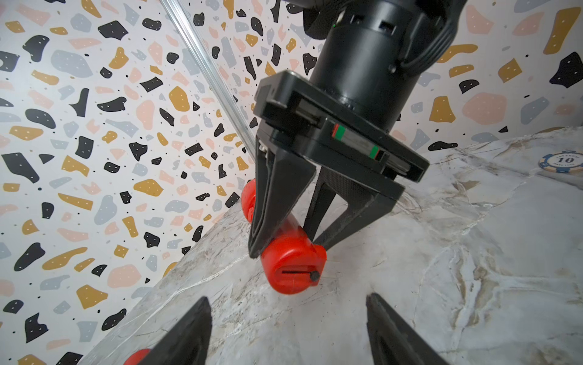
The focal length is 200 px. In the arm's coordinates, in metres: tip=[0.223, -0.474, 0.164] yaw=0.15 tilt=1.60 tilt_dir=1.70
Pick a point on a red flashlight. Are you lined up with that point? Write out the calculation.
Red flashlight: at (293, 268)
Spot straight below the gripper: below the image
Offset right in the image ≈ 0.000 m
Offset up in the image ≈ 0.028 m
Image right, in the arm's axes = (cos(yaw), sin(yaw)) = (cos(0.15), sin(0.15)) = (0.989, 0.149)
Image up, in the arm's axes = (-sin(yaw), cos(yaw)) = (-0.149, 0.989)
Move = offset right × image right + offset up × image up = 0.000 × (0.989, 0.149) + 0.028 × (-0.149, 0.989) = (-0.004, 0.028) m
Goal = tip + move = (0.223, -0.474) + (-0.004, 0.028) = (0.219, -0.446) m
Distance to move = √((-0.004)² + 0.028²) = 0.028 m
Lined up (within 0.02 m)? 0.028 ≥ 0.02, so no
